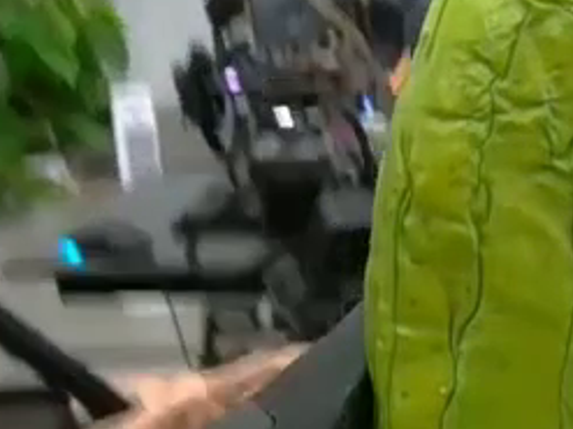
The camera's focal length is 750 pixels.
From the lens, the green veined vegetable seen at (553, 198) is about 0.072 m away.
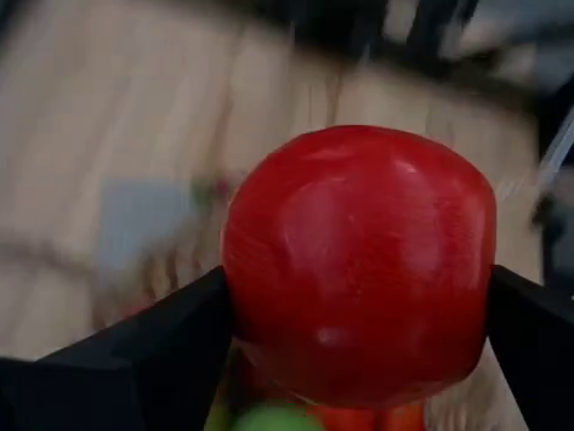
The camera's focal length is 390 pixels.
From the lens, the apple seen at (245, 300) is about 0.093 m away.
